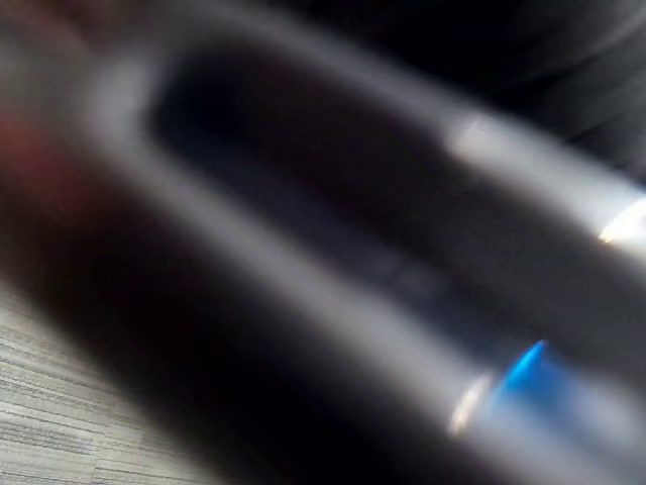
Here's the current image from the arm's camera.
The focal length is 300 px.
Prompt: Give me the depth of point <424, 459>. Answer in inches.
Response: 4.3 inches

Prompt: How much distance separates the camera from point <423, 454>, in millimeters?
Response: 108 millimeters

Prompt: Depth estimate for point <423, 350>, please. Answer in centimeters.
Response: 11.4 centimeters

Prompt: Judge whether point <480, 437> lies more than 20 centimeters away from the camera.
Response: No

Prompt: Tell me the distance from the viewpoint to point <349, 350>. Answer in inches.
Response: 4.3 inches

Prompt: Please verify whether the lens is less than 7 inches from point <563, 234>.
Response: Yes

